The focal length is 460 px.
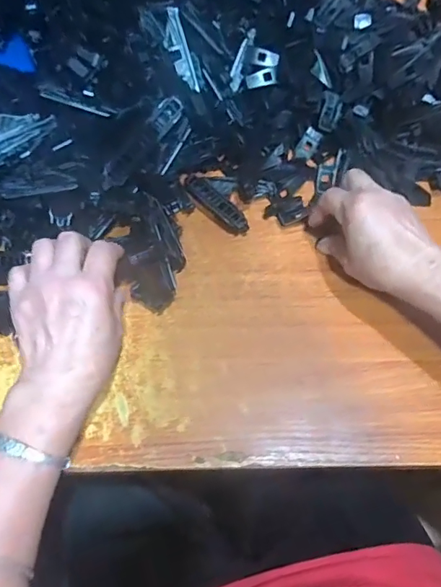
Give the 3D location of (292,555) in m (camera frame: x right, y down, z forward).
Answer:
(0.076, 0.275, 0.455)

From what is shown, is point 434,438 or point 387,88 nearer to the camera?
point 434,438

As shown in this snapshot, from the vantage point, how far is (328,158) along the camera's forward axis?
0.51 meters

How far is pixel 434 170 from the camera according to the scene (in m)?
0.49

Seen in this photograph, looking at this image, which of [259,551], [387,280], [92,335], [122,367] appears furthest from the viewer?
[259,551]

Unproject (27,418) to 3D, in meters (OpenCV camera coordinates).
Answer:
(-0.133, 0.087, 0.310)

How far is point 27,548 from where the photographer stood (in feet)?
0.94

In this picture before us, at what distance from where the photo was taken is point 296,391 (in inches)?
15.56

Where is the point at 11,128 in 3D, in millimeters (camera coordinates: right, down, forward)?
(-191, -149, 437)

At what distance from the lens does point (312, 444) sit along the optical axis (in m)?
0.38

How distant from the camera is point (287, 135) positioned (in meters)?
0.50

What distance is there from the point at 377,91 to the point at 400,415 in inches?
13.38

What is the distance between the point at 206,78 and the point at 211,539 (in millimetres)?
477

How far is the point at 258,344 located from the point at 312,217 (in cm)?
13.6

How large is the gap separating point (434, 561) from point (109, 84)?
555 mm

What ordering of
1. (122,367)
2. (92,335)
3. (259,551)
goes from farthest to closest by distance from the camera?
(259,551)
(122,367)
(92,335)

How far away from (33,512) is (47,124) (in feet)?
1.11

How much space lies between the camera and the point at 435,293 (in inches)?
13.58

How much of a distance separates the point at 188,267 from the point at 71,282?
0.14 meters

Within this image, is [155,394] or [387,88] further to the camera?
[387,88]

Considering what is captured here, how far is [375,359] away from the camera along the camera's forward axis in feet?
1.33

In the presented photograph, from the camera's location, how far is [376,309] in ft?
1.42

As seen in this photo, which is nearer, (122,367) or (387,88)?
(122,367)
